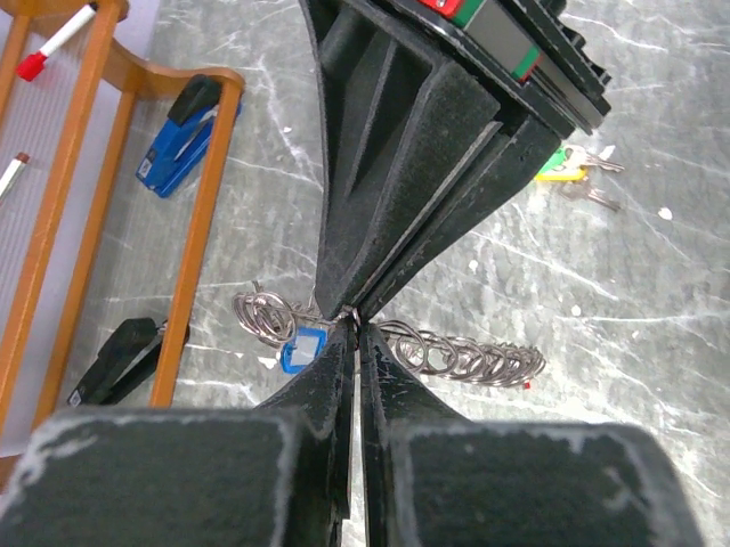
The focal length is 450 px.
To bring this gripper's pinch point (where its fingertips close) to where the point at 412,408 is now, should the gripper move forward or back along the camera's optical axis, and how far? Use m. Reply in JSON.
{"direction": "back", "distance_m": 0.058}

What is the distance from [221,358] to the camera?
0.48 m

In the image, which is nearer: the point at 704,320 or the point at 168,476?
the point at 168,476

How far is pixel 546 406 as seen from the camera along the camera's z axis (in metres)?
0.37

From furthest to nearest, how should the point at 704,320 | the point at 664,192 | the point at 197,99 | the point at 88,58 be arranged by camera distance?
the point at 197,99 > the point at 88,58 > the point at 664,192 > the point at 704,320

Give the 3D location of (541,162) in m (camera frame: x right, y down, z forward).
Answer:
(0.051, -0.033, 0.129)

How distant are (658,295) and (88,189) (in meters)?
0.64

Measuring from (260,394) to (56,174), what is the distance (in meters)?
0.28

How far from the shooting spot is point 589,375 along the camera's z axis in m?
0.36

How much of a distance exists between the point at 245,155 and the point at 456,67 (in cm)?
47.0

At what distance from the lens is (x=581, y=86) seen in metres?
0.12

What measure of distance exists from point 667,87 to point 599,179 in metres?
0.10

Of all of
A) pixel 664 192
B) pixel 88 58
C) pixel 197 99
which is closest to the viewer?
pixel 664 192

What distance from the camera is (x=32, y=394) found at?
52.8 centimetres

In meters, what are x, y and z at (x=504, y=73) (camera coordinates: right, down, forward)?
(0.033, -0.047, 0.104)

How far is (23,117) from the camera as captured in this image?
440 mm

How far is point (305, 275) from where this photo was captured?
46.7 centimetres

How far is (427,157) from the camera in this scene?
4.37 inches

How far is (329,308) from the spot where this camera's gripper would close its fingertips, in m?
0.02

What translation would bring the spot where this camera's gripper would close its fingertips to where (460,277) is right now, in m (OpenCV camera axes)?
(0.087, -0.018, 0.262)

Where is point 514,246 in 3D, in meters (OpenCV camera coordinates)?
(0.135, -0.027, 0.400)

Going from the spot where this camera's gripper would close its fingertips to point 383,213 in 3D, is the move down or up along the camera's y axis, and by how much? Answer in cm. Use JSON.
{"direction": "up", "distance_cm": 3.5}

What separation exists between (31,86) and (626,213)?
1.885ft

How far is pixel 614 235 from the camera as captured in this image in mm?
374

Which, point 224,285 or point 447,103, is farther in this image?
point 224,285

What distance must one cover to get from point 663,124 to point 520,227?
14.5cm

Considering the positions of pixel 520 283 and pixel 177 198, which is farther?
pixel 177 198
